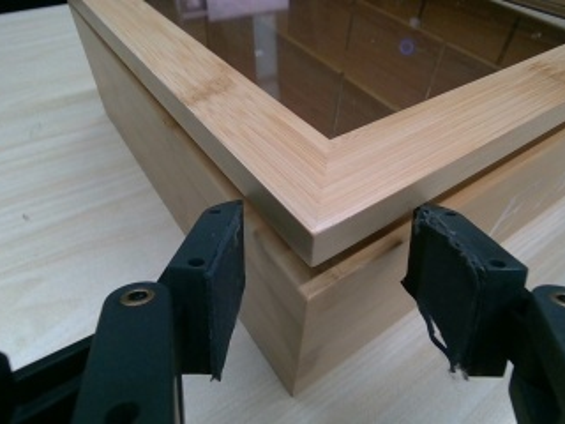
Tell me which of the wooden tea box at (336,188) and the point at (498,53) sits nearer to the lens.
wooden tea box at (336,188)
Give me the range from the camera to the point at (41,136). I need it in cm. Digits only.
25.4
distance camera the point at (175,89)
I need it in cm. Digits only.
11.0
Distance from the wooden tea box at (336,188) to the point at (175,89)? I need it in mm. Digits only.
58
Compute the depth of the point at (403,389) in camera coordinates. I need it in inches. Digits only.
5.9
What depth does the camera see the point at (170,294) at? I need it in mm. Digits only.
70
